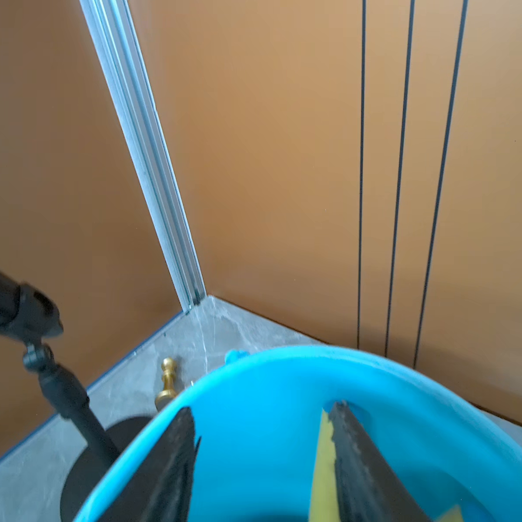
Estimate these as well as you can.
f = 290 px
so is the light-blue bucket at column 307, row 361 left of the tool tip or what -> no
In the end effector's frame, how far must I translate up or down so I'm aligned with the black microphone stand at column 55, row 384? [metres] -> Shift 0.107 metres down.
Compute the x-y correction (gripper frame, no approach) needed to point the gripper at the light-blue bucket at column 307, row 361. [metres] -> It's 0.027 metres right and 0.054 metres down in the gripper's frame.
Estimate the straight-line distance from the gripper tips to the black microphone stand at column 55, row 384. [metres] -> 0.228 metres in a straight line.
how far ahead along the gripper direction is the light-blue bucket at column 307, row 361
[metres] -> It's 0.078 metres.
